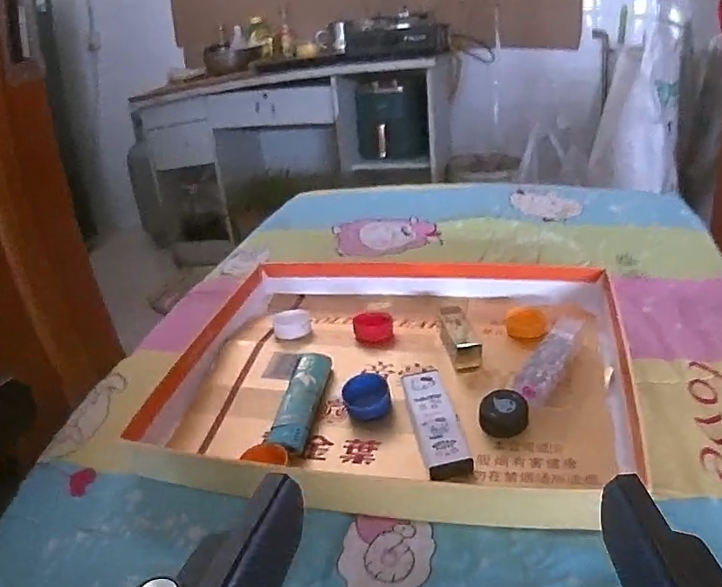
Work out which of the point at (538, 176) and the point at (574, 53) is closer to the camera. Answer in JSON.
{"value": "point at (538, 176)"}

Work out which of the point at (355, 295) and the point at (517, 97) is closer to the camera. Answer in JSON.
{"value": "point at (355, 295)"}

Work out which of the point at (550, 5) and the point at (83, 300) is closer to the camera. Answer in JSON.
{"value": "point at (83, 300)"}

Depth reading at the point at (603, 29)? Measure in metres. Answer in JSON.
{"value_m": 1.79}

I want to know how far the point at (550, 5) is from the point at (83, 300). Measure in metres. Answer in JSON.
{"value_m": 2.04}

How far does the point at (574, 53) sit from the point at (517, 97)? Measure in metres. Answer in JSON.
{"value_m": 0.30}

